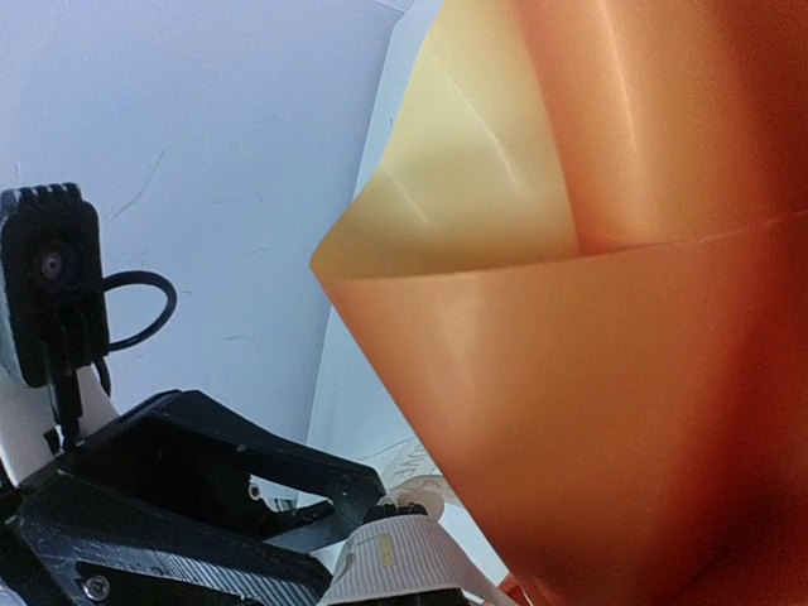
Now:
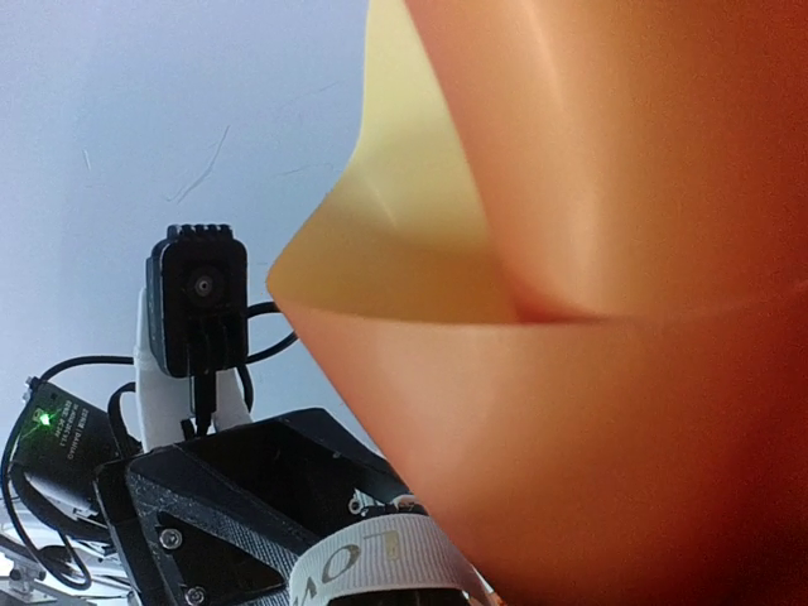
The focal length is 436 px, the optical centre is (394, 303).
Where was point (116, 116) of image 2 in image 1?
[55, 131]
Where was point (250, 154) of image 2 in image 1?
[184, 182]
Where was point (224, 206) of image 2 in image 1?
[155, 231]
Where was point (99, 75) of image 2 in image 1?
[42, 85]
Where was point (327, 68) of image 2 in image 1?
[265, 103]
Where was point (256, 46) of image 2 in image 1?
[200, 74]
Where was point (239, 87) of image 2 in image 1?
[178, 114]
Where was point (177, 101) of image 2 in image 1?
[116, 122]
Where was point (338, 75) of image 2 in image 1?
[276, 110]
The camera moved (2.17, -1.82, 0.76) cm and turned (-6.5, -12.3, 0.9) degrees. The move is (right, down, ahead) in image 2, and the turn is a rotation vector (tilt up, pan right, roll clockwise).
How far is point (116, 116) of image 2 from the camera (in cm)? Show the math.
In image 1: (55, 131)
Lens distortion: too large to triangulate
Depth ≈ 45.8 cm
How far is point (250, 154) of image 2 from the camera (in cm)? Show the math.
In image 1: (184, 182)
Lens distortion: too large to triangulate
Depth ≈ 50.1 cm
